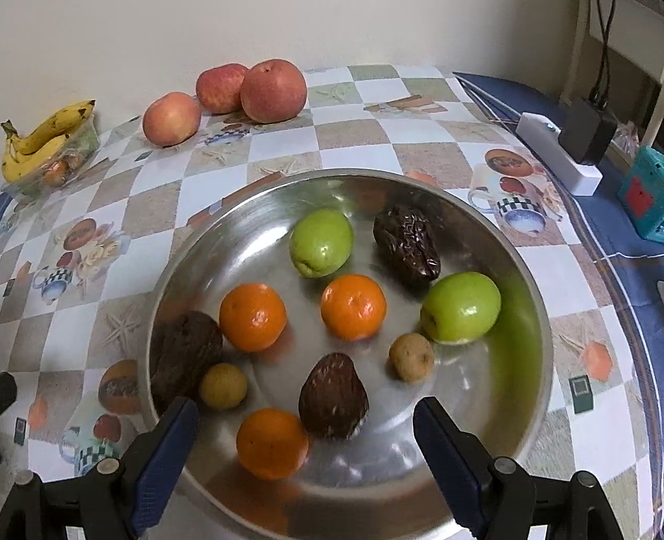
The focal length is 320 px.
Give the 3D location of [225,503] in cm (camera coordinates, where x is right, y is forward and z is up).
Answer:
(-4.7, 11.0, -10.4)

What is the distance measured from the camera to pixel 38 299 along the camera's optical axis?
0.736 feet

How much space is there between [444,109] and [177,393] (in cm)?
40.4

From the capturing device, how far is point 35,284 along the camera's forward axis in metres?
0.236

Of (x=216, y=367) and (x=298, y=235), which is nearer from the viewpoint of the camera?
(x=216, y=367)

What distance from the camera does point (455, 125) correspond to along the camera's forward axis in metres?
0.309

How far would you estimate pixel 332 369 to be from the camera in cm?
15.1

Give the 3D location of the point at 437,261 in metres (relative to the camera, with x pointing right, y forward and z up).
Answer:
(0.066, 0.193, 0.006)

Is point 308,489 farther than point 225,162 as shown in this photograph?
No

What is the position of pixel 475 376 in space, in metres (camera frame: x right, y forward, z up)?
(0.085, 0.167, -0.059)

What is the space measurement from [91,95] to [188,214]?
0.393 m

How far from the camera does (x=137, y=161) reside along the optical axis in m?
0.329

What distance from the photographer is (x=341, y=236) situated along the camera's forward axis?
195mm

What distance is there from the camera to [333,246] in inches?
7.52

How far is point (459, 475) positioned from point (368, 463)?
0.295 feet

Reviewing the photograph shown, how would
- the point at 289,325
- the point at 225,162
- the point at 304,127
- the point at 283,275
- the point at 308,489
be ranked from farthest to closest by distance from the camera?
the point at 304,127
the point at 225,162
the point at 283,275
the point at 289,325
the point at 308,489

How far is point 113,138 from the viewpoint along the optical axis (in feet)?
1.328

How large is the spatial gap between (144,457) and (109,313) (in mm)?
191

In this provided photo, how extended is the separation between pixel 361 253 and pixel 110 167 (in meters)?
0.358

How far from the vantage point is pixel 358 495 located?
0.133m

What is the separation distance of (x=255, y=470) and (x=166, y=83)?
53.5cm

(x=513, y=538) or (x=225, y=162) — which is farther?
(x=225, y=162)

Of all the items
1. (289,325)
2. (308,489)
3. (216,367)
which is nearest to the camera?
(308,489)
